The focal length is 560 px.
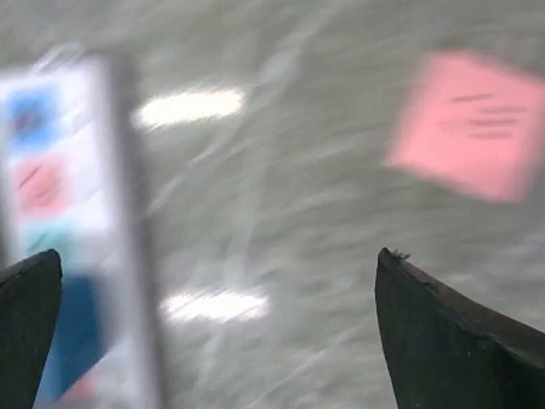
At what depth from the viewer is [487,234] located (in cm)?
33.5

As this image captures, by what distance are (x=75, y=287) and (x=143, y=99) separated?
12.5 centimetres

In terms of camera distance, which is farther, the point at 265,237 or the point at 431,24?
the point at 265,237

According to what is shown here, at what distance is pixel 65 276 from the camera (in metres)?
0.34

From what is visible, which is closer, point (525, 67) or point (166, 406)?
point (525, 67)

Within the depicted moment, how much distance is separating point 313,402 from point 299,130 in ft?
0.58

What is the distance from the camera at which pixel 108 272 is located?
35.2cm

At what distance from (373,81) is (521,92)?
0.295ft

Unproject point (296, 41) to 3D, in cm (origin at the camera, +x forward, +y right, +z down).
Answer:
(33.2, 1.4, -9.7)

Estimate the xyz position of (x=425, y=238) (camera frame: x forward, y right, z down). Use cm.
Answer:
(34.1, 9.1, 2.0)

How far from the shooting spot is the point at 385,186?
339 millimetres

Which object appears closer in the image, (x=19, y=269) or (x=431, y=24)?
(x=19, y=269)

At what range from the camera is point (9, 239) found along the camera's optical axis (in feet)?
1.26

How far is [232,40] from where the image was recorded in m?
0.34

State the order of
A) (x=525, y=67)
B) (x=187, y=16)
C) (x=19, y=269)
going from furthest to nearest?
(x=187, y=16) > (x=525, y=67) > (x=19, y=269)

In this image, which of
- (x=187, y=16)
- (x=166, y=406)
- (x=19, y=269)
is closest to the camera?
(x=19, y=269)

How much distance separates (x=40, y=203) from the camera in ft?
1.12

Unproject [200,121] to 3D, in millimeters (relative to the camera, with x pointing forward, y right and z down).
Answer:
(349, -46, -53)

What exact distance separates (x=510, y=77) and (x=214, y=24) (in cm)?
17.1

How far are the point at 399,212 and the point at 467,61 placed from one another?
0.10m

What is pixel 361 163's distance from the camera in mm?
339

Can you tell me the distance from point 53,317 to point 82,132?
0.21 meters

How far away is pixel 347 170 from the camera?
0.34 m
